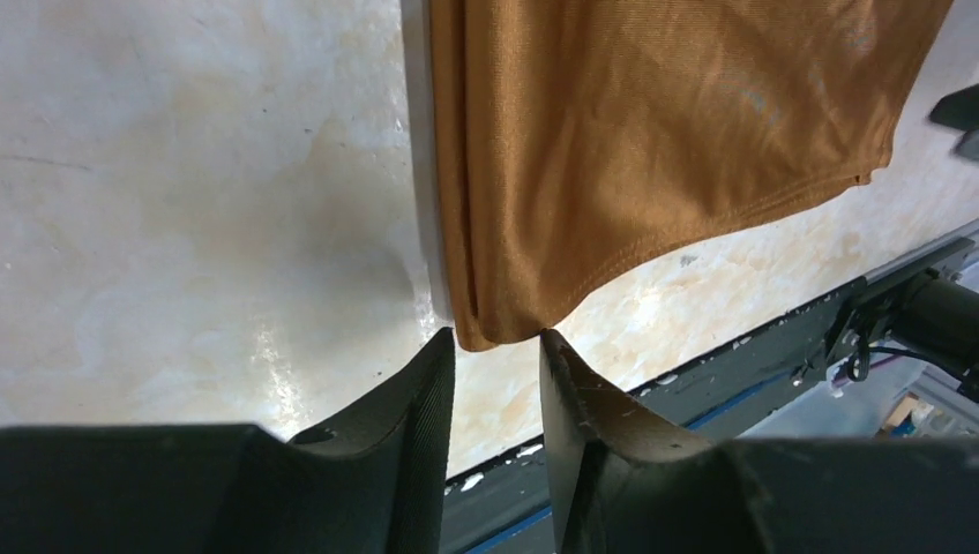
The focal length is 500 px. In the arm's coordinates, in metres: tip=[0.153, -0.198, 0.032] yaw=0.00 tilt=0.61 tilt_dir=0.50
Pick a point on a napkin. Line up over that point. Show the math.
Napkin: at (647, 150)
Where the gripper would land: (473, 316)
Gap right in the image ≈ 0.072 m
Gap up in the image ≈ 0.040 m
Image right, in the arm's axes = (cos(yaw), sin(yaw)) = (cos(0.00), sin(0.00)) = (1.000, 0.000)
Image up, in the arm's axes = (-sin(yaw), cos(yaw)) = (0.000, 1.000)
Move = gap right × image right + gap up × image up = 0.072 × (1.000, 0.000) + 0.040 × (0.000, 1.000) = (0.072, 0.040) m
New position = tip + move = (0.153, -0.198) + (0.072, 0.040) = (0.225, -0.158) m
Distance to move = √(0.072² + 0.040²) = 0.082 m
Lined up before the move (within 0.02 m)? 0.082 ≥ 0.02, so no
